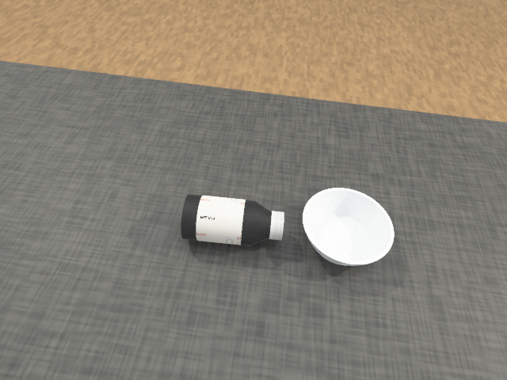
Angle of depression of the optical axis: 51°
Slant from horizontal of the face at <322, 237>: 0°
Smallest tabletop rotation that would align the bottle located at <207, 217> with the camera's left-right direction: 5°
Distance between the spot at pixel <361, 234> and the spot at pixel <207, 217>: 176 mm
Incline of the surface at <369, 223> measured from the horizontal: 63°
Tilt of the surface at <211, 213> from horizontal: 20°
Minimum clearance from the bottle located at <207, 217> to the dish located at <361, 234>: 20 mm
